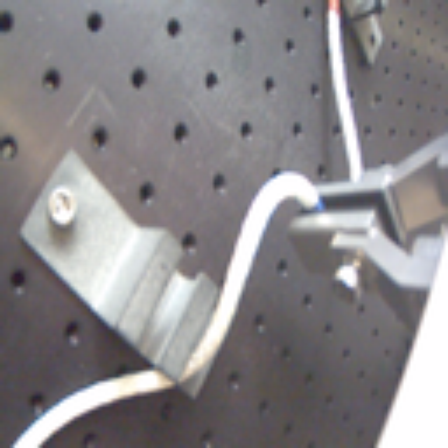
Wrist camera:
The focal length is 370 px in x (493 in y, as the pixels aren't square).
<question>Find the true width of the grey metal bracket at pixel (127, 274).</question>
<answer>3.4 centimeters</answer>
<question>How long does the grey metal bracket at pixel (127, 274) measure from end to end?</question>
<answer>6.6 centimeters</answer>
